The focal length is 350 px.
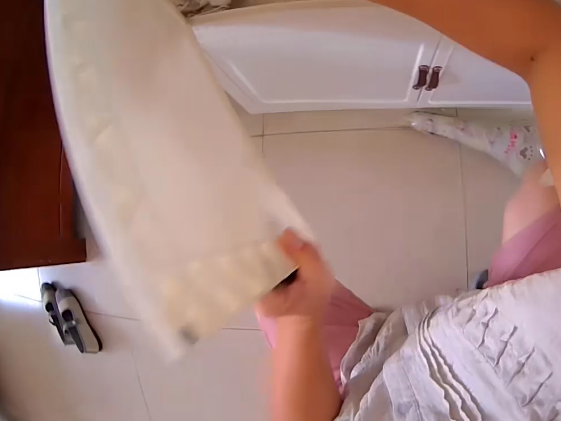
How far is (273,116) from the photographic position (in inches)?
35.09

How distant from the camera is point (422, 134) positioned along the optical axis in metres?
0.79

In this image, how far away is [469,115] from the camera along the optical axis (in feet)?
2.43

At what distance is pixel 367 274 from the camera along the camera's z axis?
837 mm

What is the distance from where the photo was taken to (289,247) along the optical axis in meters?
0.25

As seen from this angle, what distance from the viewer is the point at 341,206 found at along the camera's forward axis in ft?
2.82

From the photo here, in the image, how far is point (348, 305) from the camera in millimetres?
560

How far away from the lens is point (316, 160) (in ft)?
2.85

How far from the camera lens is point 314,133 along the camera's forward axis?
2.845 feet
